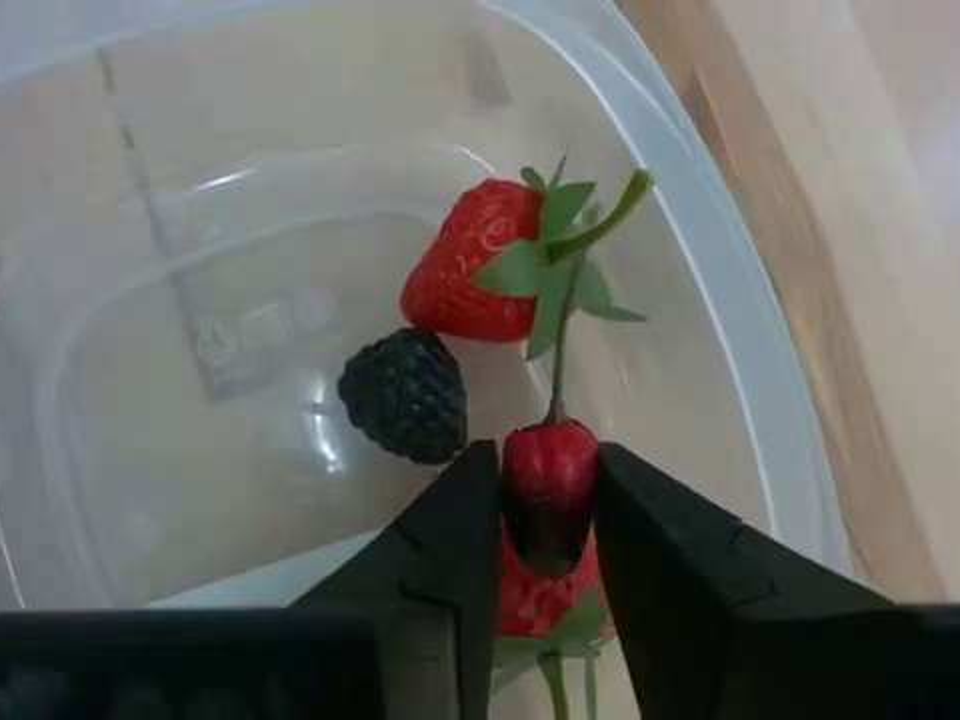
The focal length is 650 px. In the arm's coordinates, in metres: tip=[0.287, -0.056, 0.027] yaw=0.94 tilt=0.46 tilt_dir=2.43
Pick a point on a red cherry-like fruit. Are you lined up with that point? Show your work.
Red cherry-like fruit: at (547, 487)
Where the gripper would land: (559, 467)
Gap right in the image: about -0.004 m
Gap up in the image: about -0.001 m
Image right, in the arm's axes = (cos(yaw), sin(yaw)) = (cos(0.94), sin(0.94)) = (0.590, 0.808)
Image up, in the arm's axes = (-sin(yaw), cos(yaw)) = (-0.808, 0.590)
Move = gap right * image right + gap up * image up = -0.004 * (0.590, 0.808) + (-0.001) * (-0.808, 0.590) = (-0.002, -0.004) m
Target = tip + move = (0.287, -0.056) + (-0.002, -0.004) = (0.285, -0.060) m
Length of the move = sqrt((-0.002)^2 + (-0.004)^2) = 0.004 m
Lined up (within 0.02 m)? 0.004 < 0.02, so yes
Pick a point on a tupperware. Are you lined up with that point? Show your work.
Tupperware: at (743, 429)
Where the gripper would land: (559, 467)
Gap right in the image: about 0.049 m
Gap up in the image: about 0.006 m
Image right, in the arm's axes = (cos(yaw), sin(yaw)) = (cos(0.94), sin(0.94)) = (0.590, 0.808)
Image up, in the arm's axes = (-sin(yaw), cos(yaw)) = (-0.808, 0.590)
Move = gap right * image right + gap up * image up = 0.049 * (0.590, 0.808) + 0.006 * (-0.808, 0.590) = (0.024, 0.043) m
Target = tip + move = (0.287, -0.056) + (0.024, 0.043) = (0.311, -0.013) m
Length of the move = sqrt(0.024^2 + 0.043^2) = 0.049 m
Lined up (within 0.02 m)? 0.049 >= 0.02, so no
